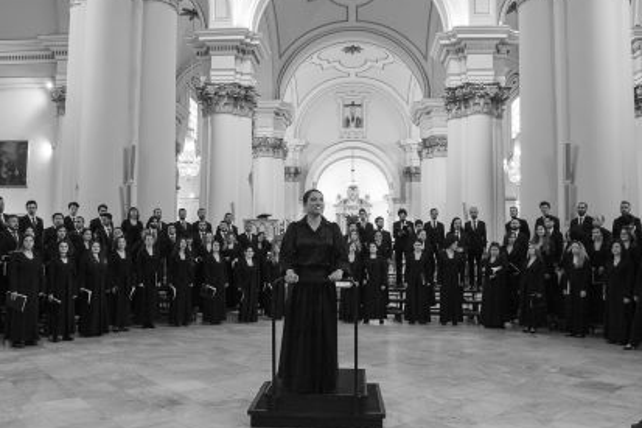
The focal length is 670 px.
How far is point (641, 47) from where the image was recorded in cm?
1484

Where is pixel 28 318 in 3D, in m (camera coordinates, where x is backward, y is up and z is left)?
(-7.79, -1.18, 3.32)

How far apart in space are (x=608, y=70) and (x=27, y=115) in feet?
42.7

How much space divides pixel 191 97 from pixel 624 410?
2809cm

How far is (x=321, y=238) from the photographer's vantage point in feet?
15.7

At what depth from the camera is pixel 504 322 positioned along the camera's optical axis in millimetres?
9848

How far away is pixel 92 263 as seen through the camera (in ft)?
28.4

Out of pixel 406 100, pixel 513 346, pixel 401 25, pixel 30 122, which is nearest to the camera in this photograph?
pixel 513 346

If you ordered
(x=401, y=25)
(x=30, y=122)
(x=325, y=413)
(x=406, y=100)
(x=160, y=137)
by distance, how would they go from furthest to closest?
(x=406, y=100) > (x=401, y=25) > (x=30, y=122) > (x=160, y=137) > (x=325, y=413)

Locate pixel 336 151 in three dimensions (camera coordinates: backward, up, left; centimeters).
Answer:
(-3813, 357, -90)

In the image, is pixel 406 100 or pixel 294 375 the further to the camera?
pixel 406 100

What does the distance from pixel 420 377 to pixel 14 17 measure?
1413 centimetres

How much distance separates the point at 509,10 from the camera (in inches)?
497

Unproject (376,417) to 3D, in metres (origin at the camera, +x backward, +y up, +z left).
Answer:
(-4.38, -1.31, -0.36)

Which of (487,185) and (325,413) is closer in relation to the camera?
(325,413)

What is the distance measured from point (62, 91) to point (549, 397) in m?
13.2

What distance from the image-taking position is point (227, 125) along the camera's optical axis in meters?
18.2

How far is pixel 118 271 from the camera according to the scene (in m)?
9.12

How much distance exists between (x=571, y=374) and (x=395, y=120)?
106 ft

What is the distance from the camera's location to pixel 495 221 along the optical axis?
1722 centimetres

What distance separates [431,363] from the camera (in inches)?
266

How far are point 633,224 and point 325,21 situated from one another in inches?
723

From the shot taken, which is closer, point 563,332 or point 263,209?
point 563,332
